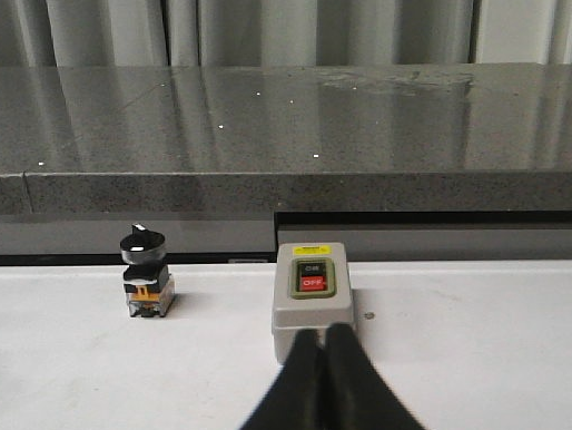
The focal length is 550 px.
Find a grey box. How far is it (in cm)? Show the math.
Position in the image: (312, 301)
Opposite edges: (273, 304), (352, 290)
Size in pixels = √((352 − 273)² + (304 − 290)²) = 80 px
True size ≈ 5.8 cm
Distance = focal length × true size ÷ size in pixels = 550 × 5.8 ÷ 80 = 39.9 cm
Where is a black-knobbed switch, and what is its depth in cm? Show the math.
Position in the image: (148, 273)
Opposite edges: (144, 226), (151, 316)
Size in pixels = √((151 − 144)² + (316 − 226)²) = 90 px
True size ≈ 7.5 cm
Distance = focal length × true size ÷ size in pixels = 550 × 7.5 ÷ 90 = 45.8 cm
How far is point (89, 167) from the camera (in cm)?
50.7
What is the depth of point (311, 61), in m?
1.058
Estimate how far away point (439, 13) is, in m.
1.029
